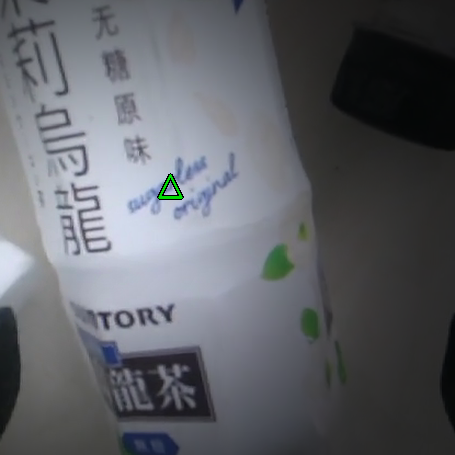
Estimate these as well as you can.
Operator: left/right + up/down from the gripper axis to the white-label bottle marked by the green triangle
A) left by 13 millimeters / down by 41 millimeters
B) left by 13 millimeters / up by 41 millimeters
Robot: B
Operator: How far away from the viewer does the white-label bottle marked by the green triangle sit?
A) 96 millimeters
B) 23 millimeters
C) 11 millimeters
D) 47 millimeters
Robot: A
